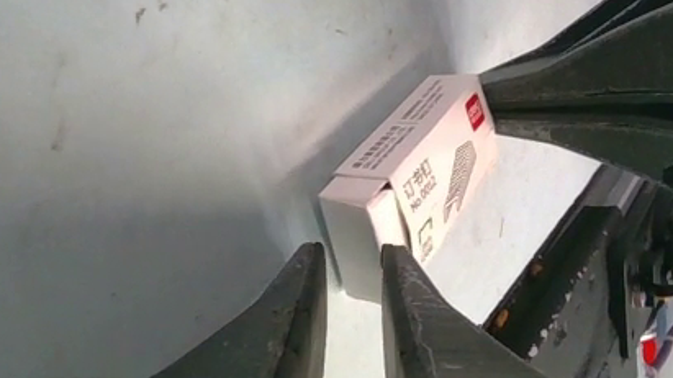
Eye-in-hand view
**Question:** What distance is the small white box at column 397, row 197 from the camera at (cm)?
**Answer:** The depth is 15.5 centimeters.

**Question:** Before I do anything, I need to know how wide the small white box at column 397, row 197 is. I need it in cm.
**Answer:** That'd be about 3.0 centimeters.

